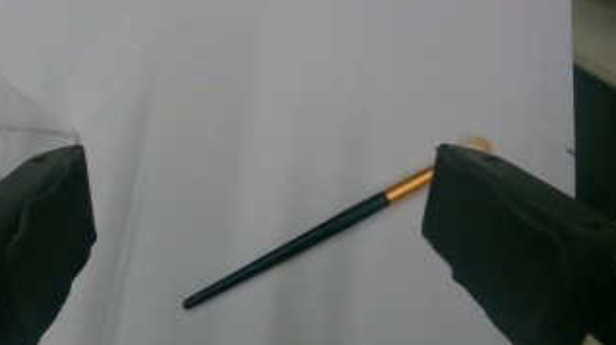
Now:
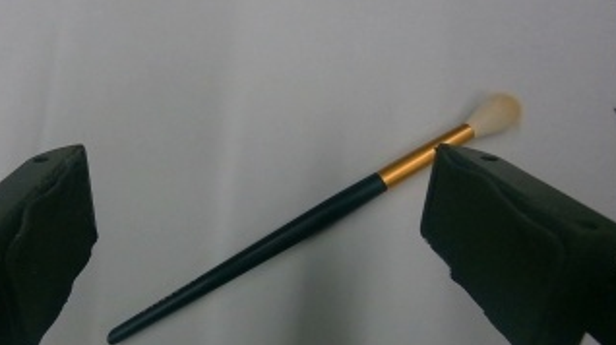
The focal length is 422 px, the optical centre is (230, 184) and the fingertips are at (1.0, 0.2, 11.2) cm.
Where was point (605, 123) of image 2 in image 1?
[560, 160]
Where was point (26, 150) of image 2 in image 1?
[127, 174]
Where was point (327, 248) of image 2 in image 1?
[344, 247]
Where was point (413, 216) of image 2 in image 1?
[414, 221]
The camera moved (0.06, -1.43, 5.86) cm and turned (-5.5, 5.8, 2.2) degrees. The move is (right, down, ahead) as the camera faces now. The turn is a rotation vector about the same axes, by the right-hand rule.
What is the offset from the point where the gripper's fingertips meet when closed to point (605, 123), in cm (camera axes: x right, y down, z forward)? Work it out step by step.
Match in image 1: (560, 160)
Lens distortion: small
Without the rotation = (560, 160) rotated by (5.5, -5.8, -2.2) degrees = (497, 111)
Shift in x = 497 − 605 = -108 px
Pixels from centre = 497 − 230 = 267 px
Depth = (focal length × move right − pixels from centre × move ahead) / shift = (422 × 0.06 − 267 × 5.86) / (-108) = (25.32 − 1564.62) / (-108) = -1539.3 / (-108) = 14.3 cm
Right of the camera ≈ 12.9 cm
Down from the camera ≈ -2.1 cm
Offset = (right, down, depth) − fingertips = (12.9, -2.1, 14.3) − (1.0, 0.2, 11.2) = (11.9, -2.3, 3.1) cm
Between the fingers? no
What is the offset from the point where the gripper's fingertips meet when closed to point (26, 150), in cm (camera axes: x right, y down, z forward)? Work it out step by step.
Match in image 1: (127, 174)
Lens distortion: small
Without the rotation = (127, 174) rotated by (5.5, -5.8, -2.2) degrees = (78, 137)
Shift in x = 78 − 26 = 52 px
Pixels from centre = 78 − 230 = -152 px
Depth = (focal length × move right − pixels from centre × move ahead) / shift = (422 × 0.06 − (-152) × 5.86) / 52 = (25.32 − (-890.72)) / 52 = 916.04 / 52 = 17.6 cm
Right of the camera = (x − centre x) × depth / focal length = (26 − 230) × 17.6 / 422 = -8.5 cm
Down from the camera = (y − centre y) × depth / focal length = (150 − 184) × 17.6 / 422 = -1.4 cm
Offset = (right, down, depth) − fingertips = (-8.5, -1.4, 17.6) − (1.0, 0.2, 11.2) = (-9.5, -1.6, 6.4) cm
Between the fingers? no
